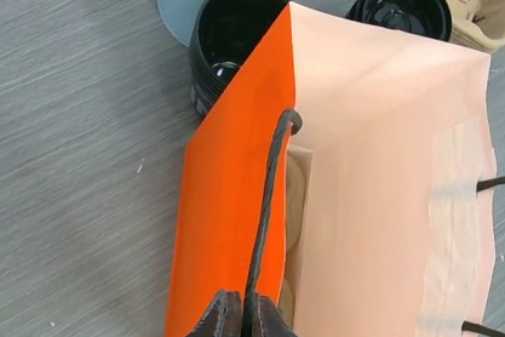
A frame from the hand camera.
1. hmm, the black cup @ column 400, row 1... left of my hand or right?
right
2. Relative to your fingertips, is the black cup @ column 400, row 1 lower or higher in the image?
higher
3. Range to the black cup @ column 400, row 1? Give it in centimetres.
44.5 centimeters
